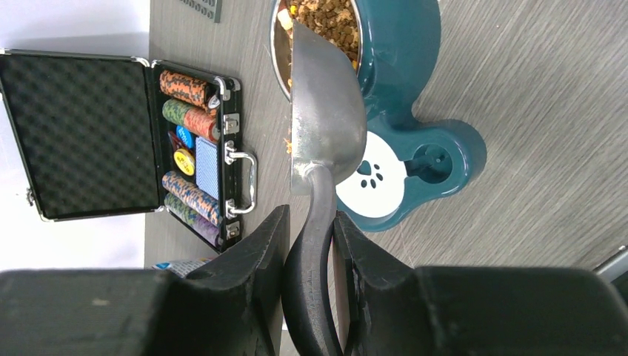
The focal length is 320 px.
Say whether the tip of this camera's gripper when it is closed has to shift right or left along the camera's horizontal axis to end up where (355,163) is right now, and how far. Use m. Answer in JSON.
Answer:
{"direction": "right", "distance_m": 0.024}

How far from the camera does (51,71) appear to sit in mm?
504

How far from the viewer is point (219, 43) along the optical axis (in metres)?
0.46

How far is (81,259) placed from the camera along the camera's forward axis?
83.9 centimetres

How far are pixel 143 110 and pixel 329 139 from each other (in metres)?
0.55

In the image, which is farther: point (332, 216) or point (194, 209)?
point (194, 209)

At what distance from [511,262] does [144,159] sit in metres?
0.61

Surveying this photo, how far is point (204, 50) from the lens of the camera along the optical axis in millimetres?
491

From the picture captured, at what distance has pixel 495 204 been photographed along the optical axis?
274 mm

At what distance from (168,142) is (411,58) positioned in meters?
0.48

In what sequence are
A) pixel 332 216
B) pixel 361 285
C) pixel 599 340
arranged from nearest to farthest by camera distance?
pixel 599 340
pixel 361 285
pixel 332 216

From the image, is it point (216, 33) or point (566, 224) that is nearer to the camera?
point (566, 224)

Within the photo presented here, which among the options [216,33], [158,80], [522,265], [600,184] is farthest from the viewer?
[158,80]

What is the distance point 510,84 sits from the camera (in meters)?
0.24

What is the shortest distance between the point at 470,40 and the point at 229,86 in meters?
0.30

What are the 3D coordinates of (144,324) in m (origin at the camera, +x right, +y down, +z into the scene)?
(-0.017, 0.014, 0.032)

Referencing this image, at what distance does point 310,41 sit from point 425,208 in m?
0.21

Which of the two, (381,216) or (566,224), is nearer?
(566,224)

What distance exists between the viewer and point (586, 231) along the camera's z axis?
0.775 feet

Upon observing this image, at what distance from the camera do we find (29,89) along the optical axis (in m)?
0.50

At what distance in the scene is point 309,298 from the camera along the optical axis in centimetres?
10.2

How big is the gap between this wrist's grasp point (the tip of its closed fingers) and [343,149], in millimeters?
36

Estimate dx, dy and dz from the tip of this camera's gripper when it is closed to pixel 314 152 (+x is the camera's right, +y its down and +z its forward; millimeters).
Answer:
(2, -29, 1)

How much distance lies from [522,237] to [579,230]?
39mm

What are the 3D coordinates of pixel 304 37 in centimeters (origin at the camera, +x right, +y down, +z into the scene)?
(-0.6, -7.4, 16.6)

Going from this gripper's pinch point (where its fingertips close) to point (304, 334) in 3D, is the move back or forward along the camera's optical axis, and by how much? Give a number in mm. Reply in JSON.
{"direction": "back", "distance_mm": 54}

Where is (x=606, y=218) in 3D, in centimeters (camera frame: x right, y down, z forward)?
(20.8, 2.8, 22.7)
